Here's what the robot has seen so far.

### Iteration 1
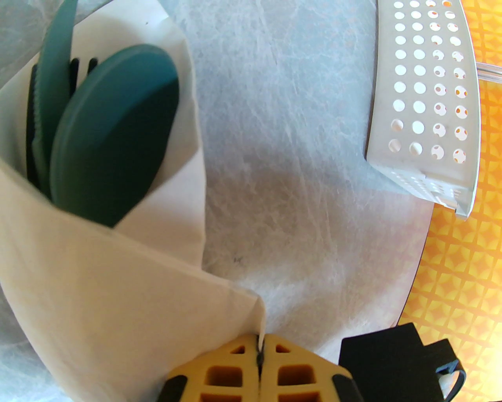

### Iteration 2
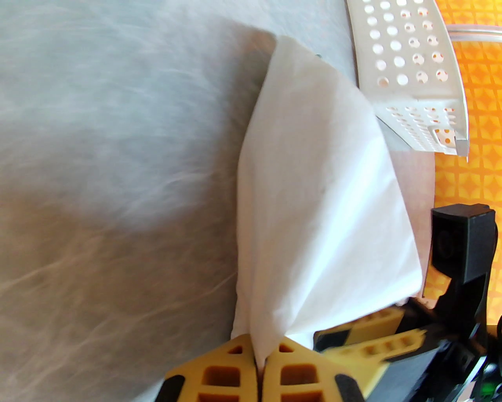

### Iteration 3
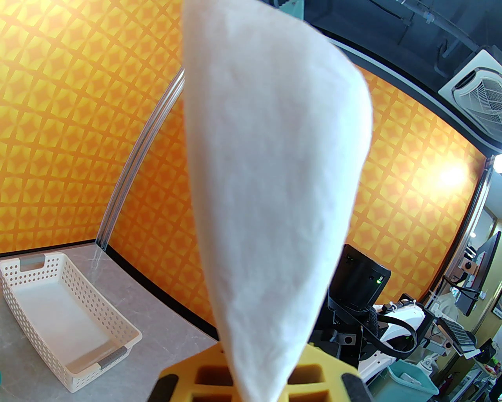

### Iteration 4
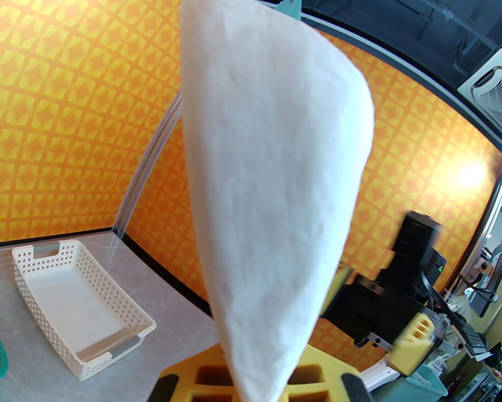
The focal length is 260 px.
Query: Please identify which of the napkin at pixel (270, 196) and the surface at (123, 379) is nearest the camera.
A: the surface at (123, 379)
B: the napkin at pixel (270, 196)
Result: B
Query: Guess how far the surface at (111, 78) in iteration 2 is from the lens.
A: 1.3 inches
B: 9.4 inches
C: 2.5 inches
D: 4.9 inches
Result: C
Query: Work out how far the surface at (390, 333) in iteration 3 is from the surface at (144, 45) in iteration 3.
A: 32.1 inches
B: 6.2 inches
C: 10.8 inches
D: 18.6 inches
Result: A
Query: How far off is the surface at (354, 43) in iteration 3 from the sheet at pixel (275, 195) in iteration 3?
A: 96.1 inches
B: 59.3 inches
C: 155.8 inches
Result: A
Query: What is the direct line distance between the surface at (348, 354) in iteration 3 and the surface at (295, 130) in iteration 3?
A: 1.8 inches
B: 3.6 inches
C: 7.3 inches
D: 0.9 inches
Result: C
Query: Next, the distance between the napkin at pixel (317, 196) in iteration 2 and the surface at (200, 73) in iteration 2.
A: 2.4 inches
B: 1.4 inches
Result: A
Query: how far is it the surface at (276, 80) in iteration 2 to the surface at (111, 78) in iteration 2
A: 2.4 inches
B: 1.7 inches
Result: A
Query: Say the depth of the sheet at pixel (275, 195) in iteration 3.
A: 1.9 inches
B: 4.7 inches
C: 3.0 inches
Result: A
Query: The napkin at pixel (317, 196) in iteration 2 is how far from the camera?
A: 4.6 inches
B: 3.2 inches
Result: B
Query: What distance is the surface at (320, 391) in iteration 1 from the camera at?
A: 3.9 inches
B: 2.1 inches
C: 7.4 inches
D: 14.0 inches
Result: B
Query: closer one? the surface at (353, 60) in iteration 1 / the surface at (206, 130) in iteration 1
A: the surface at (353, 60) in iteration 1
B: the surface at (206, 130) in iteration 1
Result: B
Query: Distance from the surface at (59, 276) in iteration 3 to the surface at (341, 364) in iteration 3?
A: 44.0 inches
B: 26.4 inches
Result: B
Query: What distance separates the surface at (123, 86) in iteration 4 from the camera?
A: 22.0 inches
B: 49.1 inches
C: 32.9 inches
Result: A
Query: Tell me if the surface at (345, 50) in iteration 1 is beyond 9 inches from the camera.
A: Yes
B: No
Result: B
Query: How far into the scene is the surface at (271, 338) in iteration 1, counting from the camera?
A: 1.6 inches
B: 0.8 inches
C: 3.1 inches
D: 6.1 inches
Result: C
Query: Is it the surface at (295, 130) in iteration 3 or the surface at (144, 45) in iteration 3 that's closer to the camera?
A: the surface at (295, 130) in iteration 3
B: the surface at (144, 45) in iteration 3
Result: A
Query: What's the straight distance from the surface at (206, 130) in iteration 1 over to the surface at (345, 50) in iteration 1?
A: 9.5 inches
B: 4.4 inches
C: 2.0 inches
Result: B
